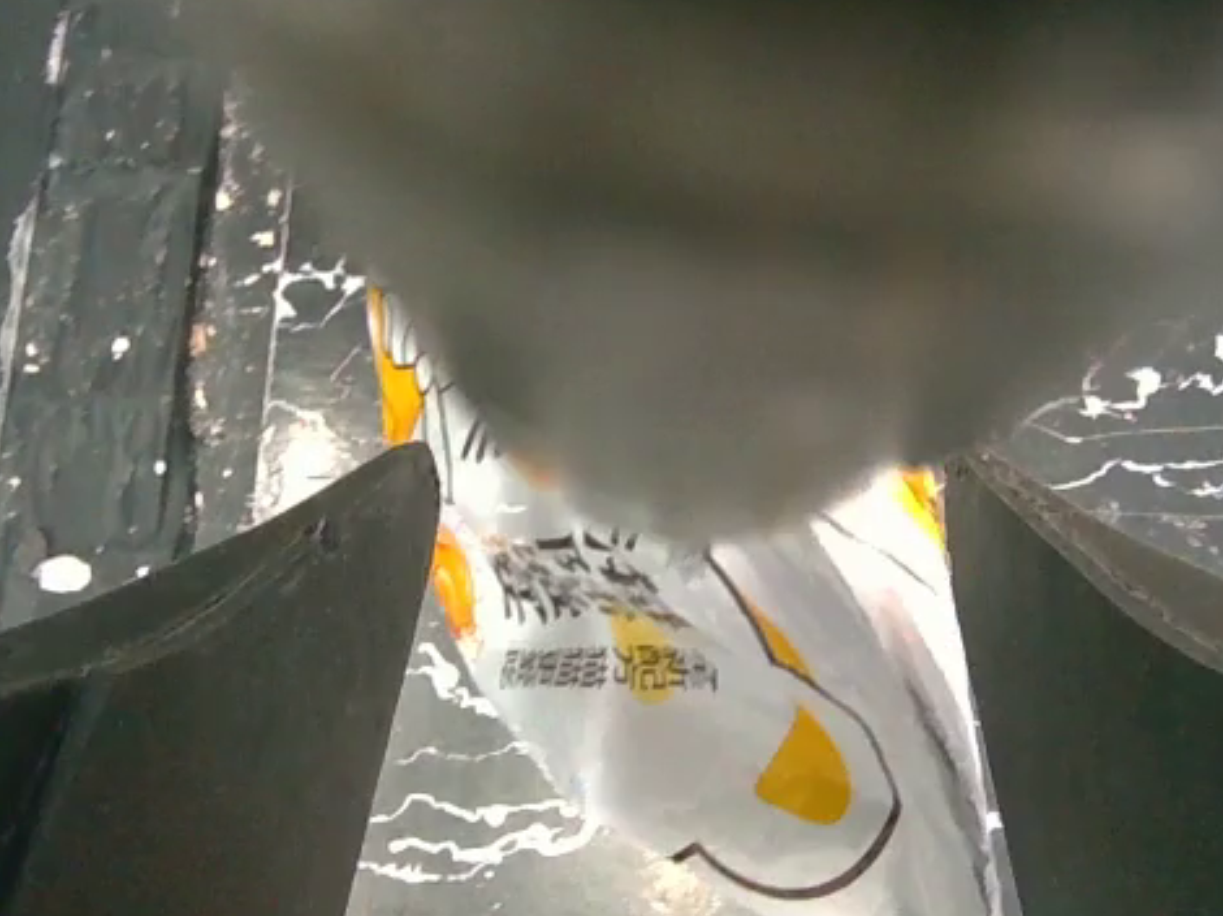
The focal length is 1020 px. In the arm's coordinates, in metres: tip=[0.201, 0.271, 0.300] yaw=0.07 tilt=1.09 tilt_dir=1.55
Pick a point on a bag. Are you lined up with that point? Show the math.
Bag: pixel (750, 703)
Spot straight below the gripper: (581, 518)
Error right in the image ≈ 0.017 m
Error up in the image ≈ -0.039 m
Image right, in the arm's axes = (cos(yaw), sin(yaw)) = (cos(0.07), sin(0.07)) = (0.998, 0.070)
Image up, in the arm's axes = (-sin(yaw), cos(yaw)) = (-0.070, 0.998)
Move = error right × image right + error up × image up = 0.017 × (0.998, 0.070) + (-0.039) × (-0.070, 0.998) = (0.020, -0.038) m
Goal = tip + move = (0.201, 0.271) + (0.020, -0.038) = (0.221, 0.233) m
Distance to move = √(0.020² + (-0.038)²) = 0.043 m
Lined up (within 0.02 m)? 0.043 ≥ 0.02, so no
